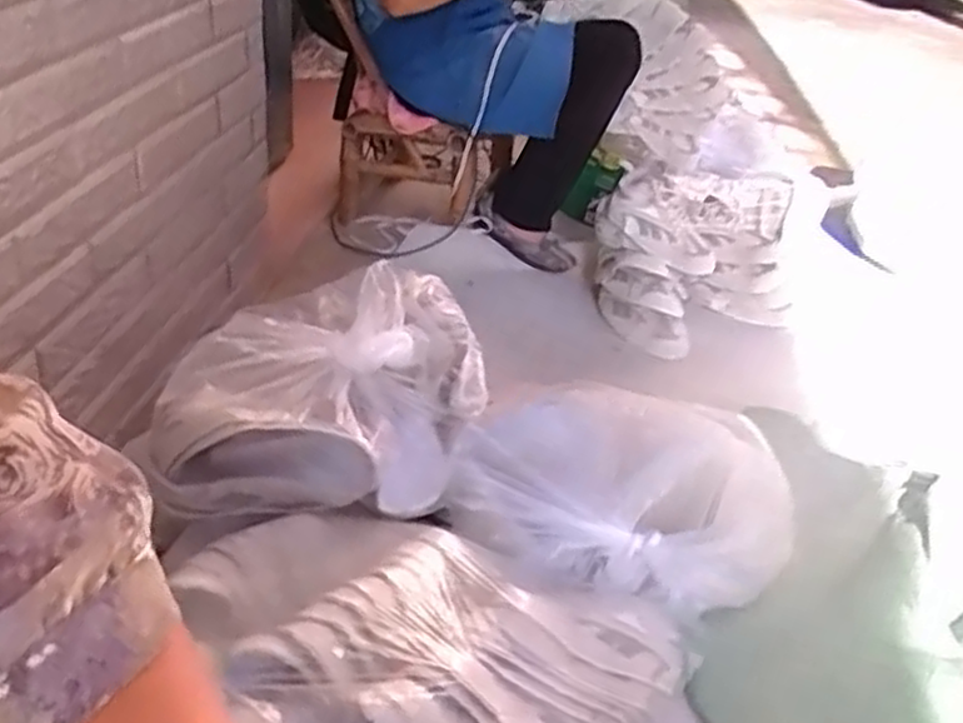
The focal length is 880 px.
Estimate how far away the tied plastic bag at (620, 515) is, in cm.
91.9
